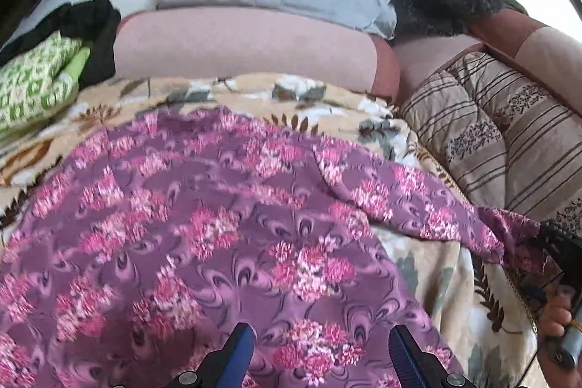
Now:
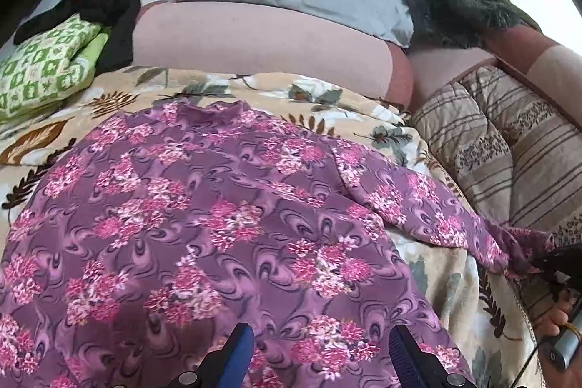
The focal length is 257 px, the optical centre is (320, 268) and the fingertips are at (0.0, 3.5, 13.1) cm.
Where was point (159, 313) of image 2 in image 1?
[142, 325]
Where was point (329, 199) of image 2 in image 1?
[310, 199]
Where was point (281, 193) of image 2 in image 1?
[260, 197]
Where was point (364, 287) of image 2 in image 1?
[348, 288]
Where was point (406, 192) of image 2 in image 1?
[393, 186]
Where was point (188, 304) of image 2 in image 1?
[169, 314]
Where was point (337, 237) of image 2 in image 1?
[317, 238]
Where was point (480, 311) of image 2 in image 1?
[475, 305]
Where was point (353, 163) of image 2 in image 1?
[335, 160]
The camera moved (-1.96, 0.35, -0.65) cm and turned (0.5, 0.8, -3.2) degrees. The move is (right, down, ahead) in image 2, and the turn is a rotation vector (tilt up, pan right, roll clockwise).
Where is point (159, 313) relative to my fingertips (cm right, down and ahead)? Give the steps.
In image 1: (142, 325)
Lens distortion: too large to triangulate
Estimated depth ≈ 16.1 cm
Right of the camera ≈ -11.9 cm
Down from the camera ≈ 3.3 cm
From the fingertips = (right, down, depth) - fingertips = (-11.9, 3.3, 16.1) - (0.0, 3.5, 13.1) = (-11.9, -0.2, 3.0) cm
Would closing now pinch that exact spot? no
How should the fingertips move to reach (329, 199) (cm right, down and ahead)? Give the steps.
In image 1: (310, 199)
Lens distortion: small
With the camera's turn undone = (310, 199) rotated by (-0.5, -0.8, 3.2) degrees = (310, 201)
Disparity in x = 310 - 329 = -19 px
Pixels from centre = 310 - 320 = -10 px
Depth = (focal length · move right - pixels from centre · move ahead) / disparity = (257 · (-1.96) - (-10) · (-0.65)) / (-19) = (-503.72 - 6.5) / (-19) = -510.22 / (-19) = 26.9 cm
Right of the camera = (x - centre x) · depth / focal length = (329 - 320) · 26.9 / 257 = 0.9 cm
Down from the camera = (y - centre y) · depth / focal length = (199 - 268) · 26.9 / 257 = -7.2 cm
From the fingertips = (right, down, depth) - fingertips = (0.9, -7.2, 26.9) - (0.0, 3.5, 13.1) = (0.9, -10.7, 13.8) cm
Would closing now pinch that exact spot? no
